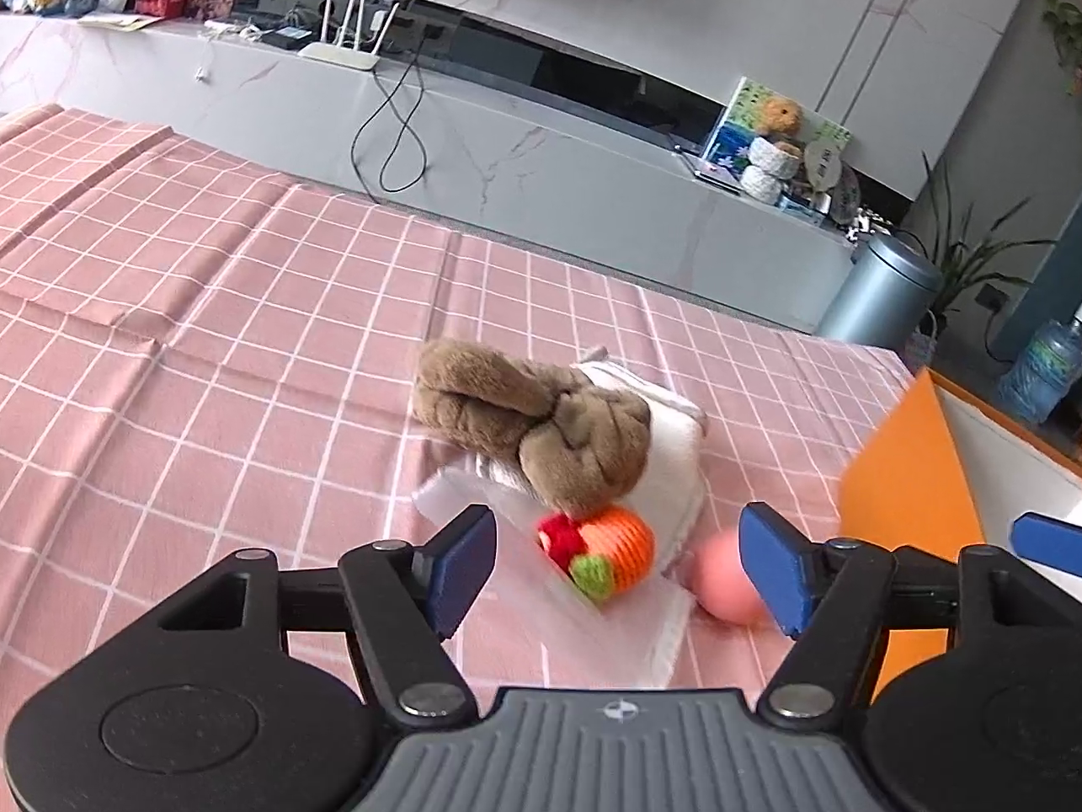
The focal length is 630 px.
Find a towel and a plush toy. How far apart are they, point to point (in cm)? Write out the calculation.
Towel: pixel (665, 498), depth ≈ 36.0 cm
Plush toy: pixel (604, 551), depth ≈ 27.3 cm
Offset in the image plane ≈ 3.4 cm
Depth offset = 36.0 - 27.3 = 8.7 cm
Distance = √(offset in the image plane² + depth offset²) = √(3.4² + 8.7²) = 9.3 cm
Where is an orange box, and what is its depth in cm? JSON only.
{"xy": [941, 479], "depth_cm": 31.5}
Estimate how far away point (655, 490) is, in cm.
36.1
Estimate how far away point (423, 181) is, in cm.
144.0
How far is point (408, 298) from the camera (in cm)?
43.7
